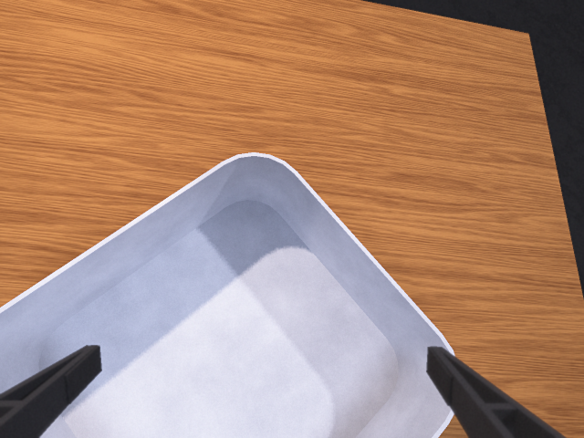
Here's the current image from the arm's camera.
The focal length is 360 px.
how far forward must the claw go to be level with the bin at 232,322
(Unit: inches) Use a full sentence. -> In the gripper's forward direction, the gap from the tips to the bin at 232,322 measures 7.2 in.
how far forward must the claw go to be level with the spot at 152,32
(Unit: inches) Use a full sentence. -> In the gripper's forward direction, the gap from the tips to the spot at 152,32 measures 12.1 in.
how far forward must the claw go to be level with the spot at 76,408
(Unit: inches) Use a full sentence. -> In the gripper's forward direction, the gap from the tips to the spot at 76,408 measures 5.4 in.
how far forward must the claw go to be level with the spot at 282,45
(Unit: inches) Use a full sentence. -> In the gripper's forward direction, the gap from the tips to the spot at 282,45 measures 13.0 in.
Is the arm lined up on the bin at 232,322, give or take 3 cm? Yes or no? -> No
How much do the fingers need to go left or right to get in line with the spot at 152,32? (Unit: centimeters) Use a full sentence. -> Measured left/right from the fingertips, the spot at 152,32 sits 14.3 cm left.
